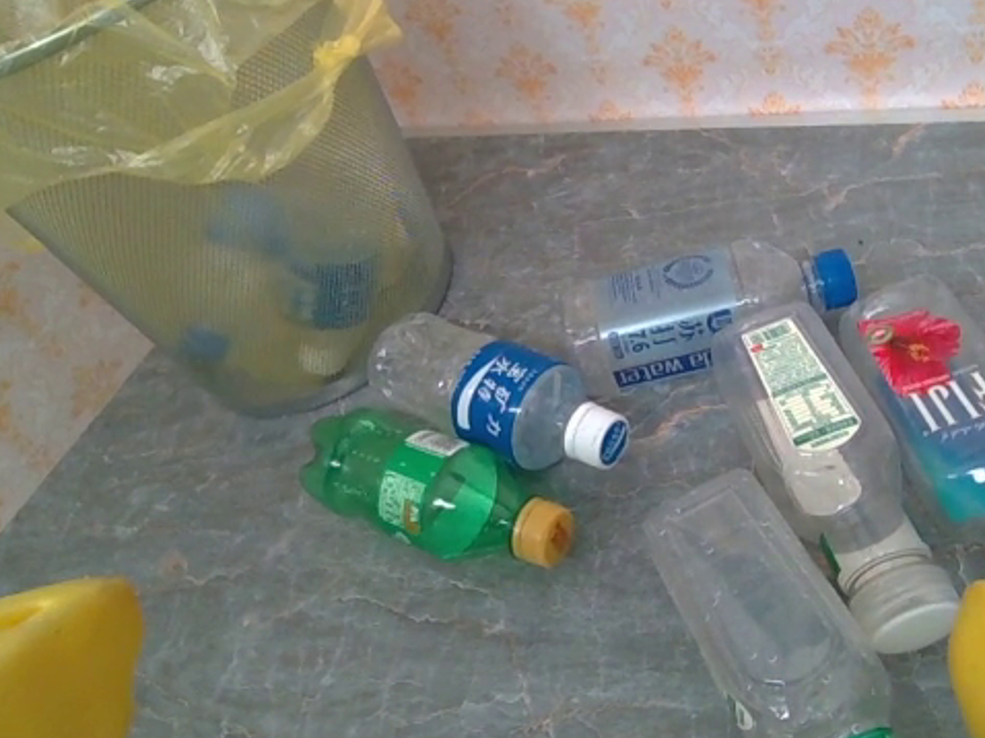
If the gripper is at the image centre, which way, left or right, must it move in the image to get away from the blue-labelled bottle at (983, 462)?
left
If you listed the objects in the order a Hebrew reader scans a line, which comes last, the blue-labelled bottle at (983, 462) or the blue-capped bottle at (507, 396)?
the blue-capped bottle
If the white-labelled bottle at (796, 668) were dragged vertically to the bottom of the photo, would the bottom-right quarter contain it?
yes
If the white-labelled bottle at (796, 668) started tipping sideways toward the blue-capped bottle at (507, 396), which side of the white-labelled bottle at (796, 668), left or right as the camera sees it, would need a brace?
left
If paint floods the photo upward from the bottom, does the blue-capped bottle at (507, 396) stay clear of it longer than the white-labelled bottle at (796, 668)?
yes
